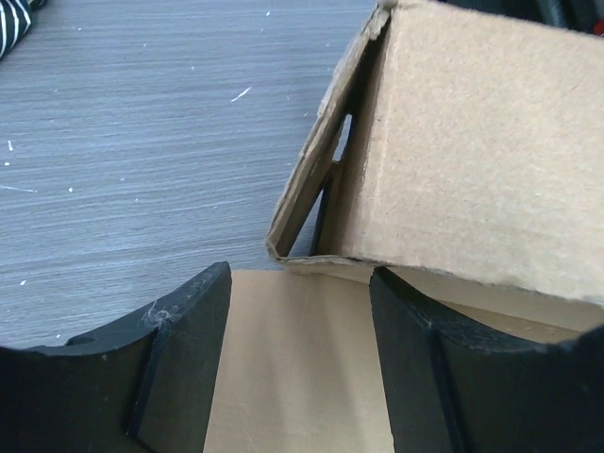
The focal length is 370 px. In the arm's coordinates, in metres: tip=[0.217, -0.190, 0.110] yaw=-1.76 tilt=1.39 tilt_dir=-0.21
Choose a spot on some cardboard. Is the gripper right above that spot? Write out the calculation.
Cardboard: pixel (300, 389)
Where the gripper would land: (279, 331)
Error right in the picture ~ 0.014 m
Error up in the picture ~ -0.035 m
Picture right, in the arm's axes = (cos(yaw), sin(yaw)) = (cos(-1.76), sin(-1.76)) = (-0.188, -0.982)
Picture up, in the arm's axes = (-sin(yaw), cos(yaw)) = (0.982, -0.188)
Move = error right * picture right + error up * picture up = 0.014 * (-0.188, -0.982) + (-0.035) * (0.982, -0.188) = (-0.037, -0.007) m
Goal = tip + move = (0.217, -0.190) + (-0.037, -0.007) = (0.180, -0.197) m
Distance to move = sqrt((-0.037)**2 + (-0.007)**2) = 0.038 m
Lined up (within 0.02 m)? 0.038 >= 0.02, so no
